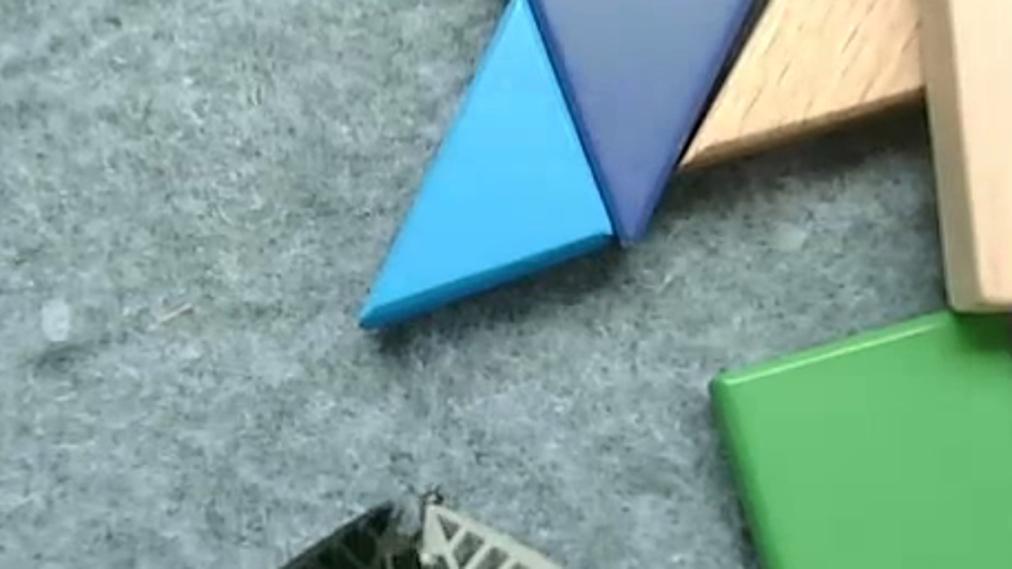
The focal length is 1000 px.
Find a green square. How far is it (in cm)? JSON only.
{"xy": [891, 474], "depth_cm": 11.8}
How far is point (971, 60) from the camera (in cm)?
12.0
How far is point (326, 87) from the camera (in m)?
0.138
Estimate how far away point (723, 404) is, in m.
0.121
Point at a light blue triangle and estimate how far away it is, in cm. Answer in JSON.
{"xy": [488, 178], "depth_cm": 12.6}
